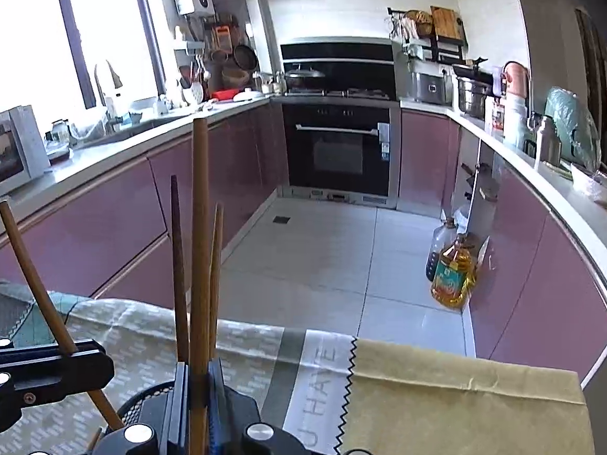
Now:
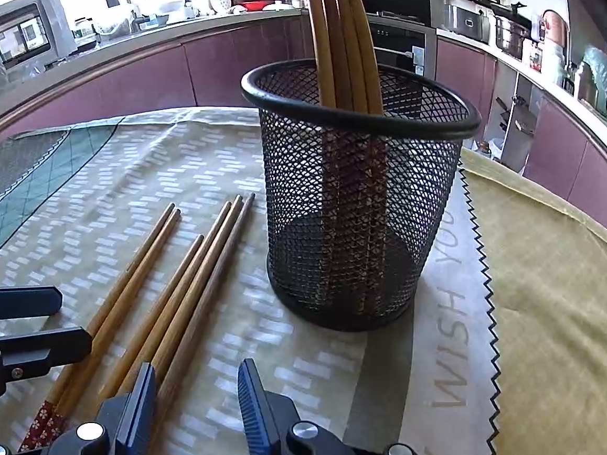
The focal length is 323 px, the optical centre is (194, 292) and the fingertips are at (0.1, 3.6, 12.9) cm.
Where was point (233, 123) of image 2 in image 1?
[155, 333]
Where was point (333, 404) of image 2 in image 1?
out of view
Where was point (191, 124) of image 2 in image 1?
[122, 330]
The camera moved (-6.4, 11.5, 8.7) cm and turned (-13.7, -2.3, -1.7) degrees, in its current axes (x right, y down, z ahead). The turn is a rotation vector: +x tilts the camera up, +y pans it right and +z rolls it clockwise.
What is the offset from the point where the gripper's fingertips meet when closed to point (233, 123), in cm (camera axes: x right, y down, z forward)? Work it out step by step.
Match in image 1: (155, 333)
Lens distortion: too large to triangulate
Estimated depth ≈ 26.7 cm
Right of the camera ≈ 3.6 cm
Down from the camera ≈ -15.6 cm
Offset = (right, down, depth) - fingertips = (3.6, -15.6, 26.7) - (0.1, 3.6, 12.9) = (3.5, -19.2, 13.8) cm
Would closing now pinch that exact spot? no
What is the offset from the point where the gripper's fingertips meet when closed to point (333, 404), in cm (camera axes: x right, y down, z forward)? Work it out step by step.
Match in image 1: out of view, so can't triangulate
Estimated depth ≈ 11.4 cm
Right of the camera ≈ 5.5 cm
Down from the camera ≈ 4.4 cm
Offset = (right, down, depth) - fingertips = (5.5, 4.4, 11.4) - (0.1, 3.6, 12.9) = (5.4, 0.8, -1.5) cm
Would closing now pinch that exact spot? no
